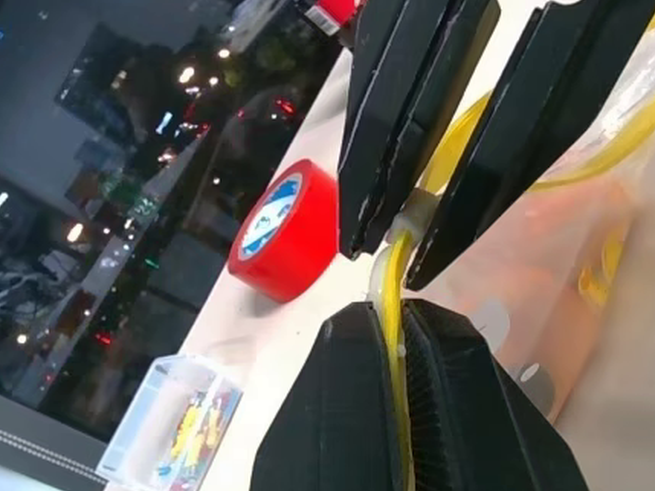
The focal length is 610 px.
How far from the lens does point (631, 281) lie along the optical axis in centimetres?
20.3

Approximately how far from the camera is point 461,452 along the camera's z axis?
6.2cm

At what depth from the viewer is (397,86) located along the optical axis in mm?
96

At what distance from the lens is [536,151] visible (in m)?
0.094

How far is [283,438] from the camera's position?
68 mm

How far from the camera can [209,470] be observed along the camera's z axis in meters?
0.392

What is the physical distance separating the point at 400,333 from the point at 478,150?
0.031 metres

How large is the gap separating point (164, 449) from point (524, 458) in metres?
0.431

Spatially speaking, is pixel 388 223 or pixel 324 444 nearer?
pixel 324 444

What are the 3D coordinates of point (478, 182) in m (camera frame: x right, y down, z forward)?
(0.024, -0.010, 0.096)

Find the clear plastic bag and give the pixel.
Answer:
[605,176]

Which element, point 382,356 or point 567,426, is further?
point 567,426

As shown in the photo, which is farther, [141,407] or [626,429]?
[141,407]

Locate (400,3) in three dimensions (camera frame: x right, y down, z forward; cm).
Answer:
(1.1, -3.7, 9.5)

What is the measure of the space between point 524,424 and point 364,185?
5.0 cm

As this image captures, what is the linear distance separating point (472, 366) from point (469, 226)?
0.033 meters

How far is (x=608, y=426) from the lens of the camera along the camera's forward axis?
0.179 m

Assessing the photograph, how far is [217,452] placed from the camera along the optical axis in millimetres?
398
